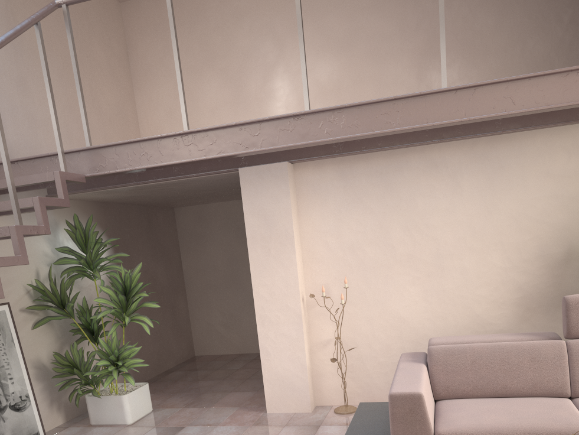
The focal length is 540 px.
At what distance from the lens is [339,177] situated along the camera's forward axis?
4.45 m

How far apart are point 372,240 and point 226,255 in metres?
3.30

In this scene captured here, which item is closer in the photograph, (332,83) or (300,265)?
(300,265)

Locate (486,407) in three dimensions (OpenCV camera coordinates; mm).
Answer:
(1113, 1041, 2840)

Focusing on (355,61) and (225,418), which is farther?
(355,61)

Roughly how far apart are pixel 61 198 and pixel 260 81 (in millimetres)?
3228

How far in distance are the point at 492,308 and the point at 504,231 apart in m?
0.58

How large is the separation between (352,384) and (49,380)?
8.87ft

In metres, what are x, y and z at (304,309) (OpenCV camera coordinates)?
(0.12, 0.75, 4.40)

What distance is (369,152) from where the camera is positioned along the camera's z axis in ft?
14.3

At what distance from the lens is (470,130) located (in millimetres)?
4176

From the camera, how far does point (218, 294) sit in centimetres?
730

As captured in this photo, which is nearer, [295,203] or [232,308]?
[295,203]

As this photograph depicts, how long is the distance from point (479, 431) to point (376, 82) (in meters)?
4.38

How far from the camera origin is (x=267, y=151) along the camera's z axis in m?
3.88

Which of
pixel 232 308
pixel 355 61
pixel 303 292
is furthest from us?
pixel 232 308

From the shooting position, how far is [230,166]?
15.3 feet

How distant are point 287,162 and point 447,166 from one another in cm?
121

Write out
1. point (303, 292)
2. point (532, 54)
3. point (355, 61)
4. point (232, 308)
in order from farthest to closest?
point (232, 308)
point (355, 61)
point (532, 54)
point (303, 292)

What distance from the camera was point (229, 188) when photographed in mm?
5852

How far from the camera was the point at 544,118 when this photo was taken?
4046mm

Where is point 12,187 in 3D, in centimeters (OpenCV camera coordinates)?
(-170, -17, 350)

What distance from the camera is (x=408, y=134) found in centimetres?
430
